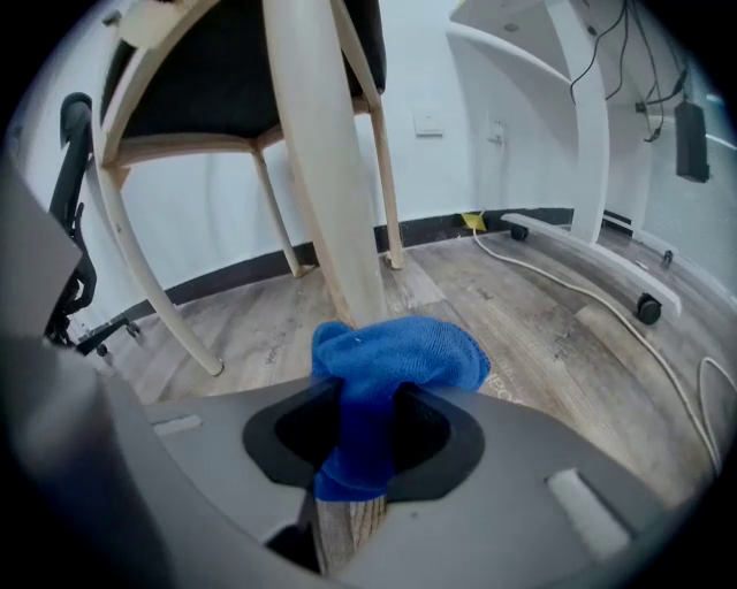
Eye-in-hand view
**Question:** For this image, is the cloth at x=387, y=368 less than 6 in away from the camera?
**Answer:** yes

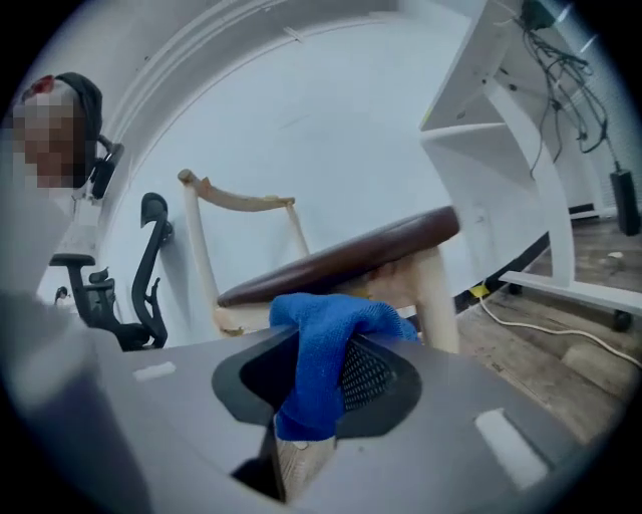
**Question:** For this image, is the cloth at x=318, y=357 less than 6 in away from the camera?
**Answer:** yes

